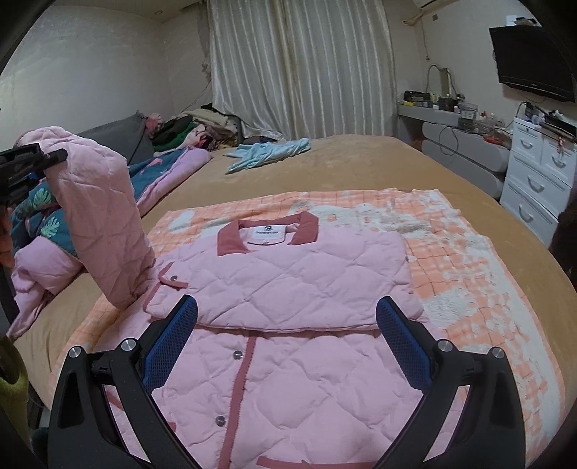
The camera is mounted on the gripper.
For the light blue garment near column 271, row 152 and the orange checked blanket near column 469, row 260, which is farther from the camera? Answer in a sentence.
Answer: The light blue garment sits farther back.
For this image, determine the depth of point column 132, row 88. Tell me briefly.
Answer: Around 1574 millimetres.
depth from camera for the pink quilted jacket near column 289, row 281
Tell me briefly.
Answer: Roughly 323 millimetres from the viewpoint.
farther from camera: point column 324, row 272 or point column 250, row 121? Answer in a sentence.
Answer: That's point column 250, row 121.
Depth reading at point column 114, row 254? Tell me briefly.
Answer: About 301 millimetres from the camera.
What distance separates point column 273, row 100 from the camera? Tell me briefly.
Answer: 2273 millimetres.
